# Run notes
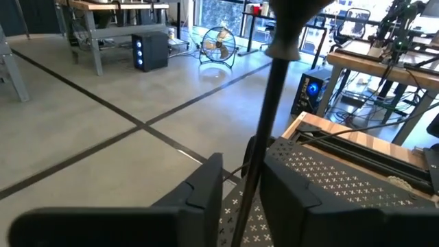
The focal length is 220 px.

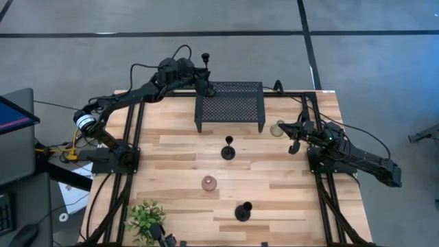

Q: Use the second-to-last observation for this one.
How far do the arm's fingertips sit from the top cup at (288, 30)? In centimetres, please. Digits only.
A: 6.4
